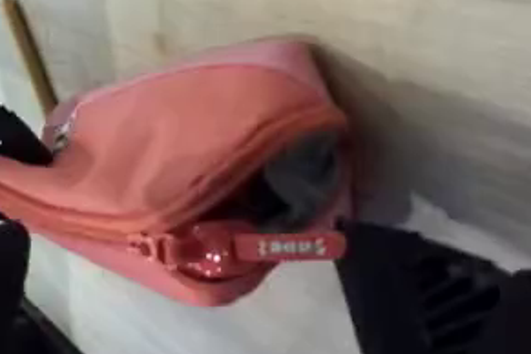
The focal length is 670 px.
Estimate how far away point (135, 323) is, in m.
0.461
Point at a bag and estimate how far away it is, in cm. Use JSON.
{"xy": [188, 190], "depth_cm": 21.3}
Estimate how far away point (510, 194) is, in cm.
20.4
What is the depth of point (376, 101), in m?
0.233
